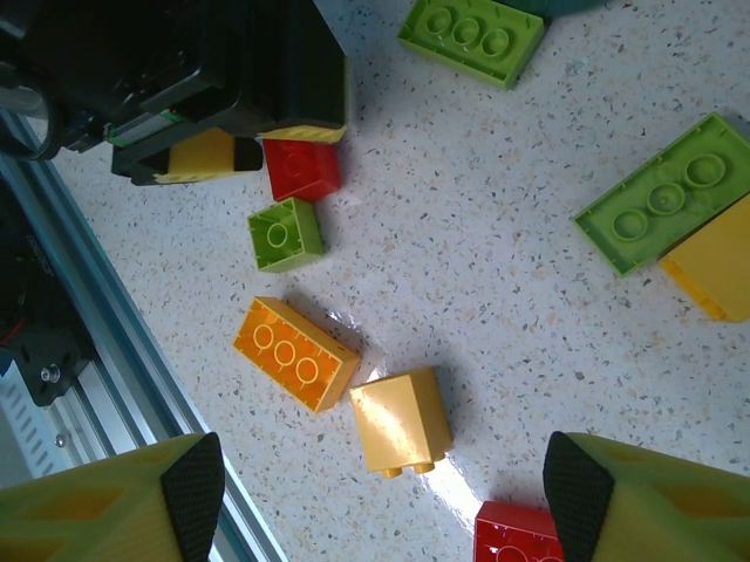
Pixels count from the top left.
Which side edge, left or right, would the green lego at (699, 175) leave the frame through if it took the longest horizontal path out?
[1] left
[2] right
[1]

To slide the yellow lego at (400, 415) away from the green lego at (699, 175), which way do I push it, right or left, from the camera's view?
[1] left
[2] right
[1]

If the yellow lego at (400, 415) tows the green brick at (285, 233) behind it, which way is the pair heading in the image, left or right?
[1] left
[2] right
[2]

